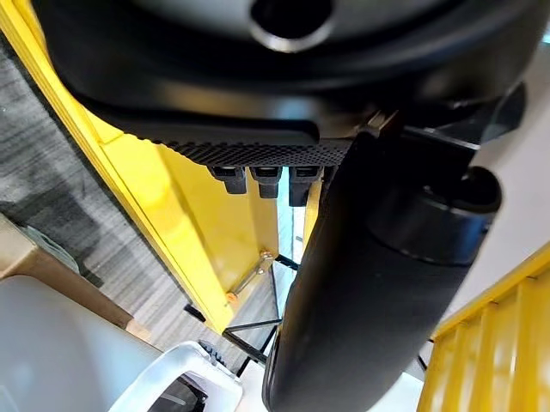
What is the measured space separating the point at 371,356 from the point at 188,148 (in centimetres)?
7.9

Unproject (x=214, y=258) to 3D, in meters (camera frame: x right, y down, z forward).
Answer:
(-0.228, 0.134, 0.816)

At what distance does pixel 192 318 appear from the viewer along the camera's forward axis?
1257mm

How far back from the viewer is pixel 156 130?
67mm

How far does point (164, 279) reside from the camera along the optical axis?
3.260 ft

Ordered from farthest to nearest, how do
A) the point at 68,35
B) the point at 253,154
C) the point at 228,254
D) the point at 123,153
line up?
the point at 228,254 → the point at 123,153 → the point at 253,154 → the point at 68,35

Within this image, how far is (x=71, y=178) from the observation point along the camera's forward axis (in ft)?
1.996

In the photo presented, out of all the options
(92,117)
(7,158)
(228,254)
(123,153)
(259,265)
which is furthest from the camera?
(259,265)

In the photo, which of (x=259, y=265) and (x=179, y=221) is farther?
(x=259, y=265)

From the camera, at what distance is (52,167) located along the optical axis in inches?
22.48

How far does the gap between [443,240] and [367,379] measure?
48 mm

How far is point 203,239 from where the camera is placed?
73.0 centimetres

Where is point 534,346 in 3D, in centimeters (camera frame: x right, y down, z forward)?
(71.4, 37.5, 73.7)

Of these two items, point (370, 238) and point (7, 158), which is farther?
point (7, 158)

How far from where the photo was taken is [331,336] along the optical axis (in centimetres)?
6.8

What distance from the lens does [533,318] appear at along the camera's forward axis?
79.2 cm

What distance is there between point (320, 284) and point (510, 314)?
3.773ft

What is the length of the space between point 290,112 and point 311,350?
0.063 m

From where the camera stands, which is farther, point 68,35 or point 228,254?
point 228,254

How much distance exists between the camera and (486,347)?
89.3 cm

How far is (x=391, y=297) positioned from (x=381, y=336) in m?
0.013

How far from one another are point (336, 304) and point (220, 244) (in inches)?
30.84

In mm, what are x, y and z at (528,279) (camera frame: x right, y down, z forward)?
(815, 214, 874)
